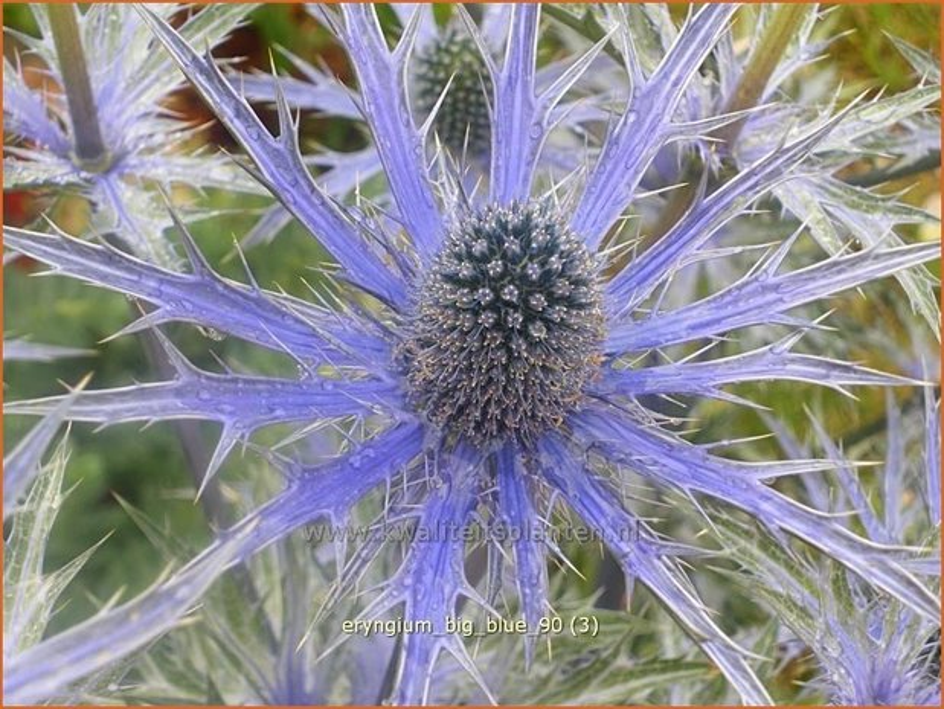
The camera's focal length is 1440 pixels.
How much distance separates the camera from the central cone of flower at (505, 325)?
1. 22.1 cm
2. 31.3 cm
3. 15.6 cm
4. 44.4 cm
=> 3. 15.6 cm
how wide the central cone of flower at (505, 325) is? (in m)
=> 0.020 m
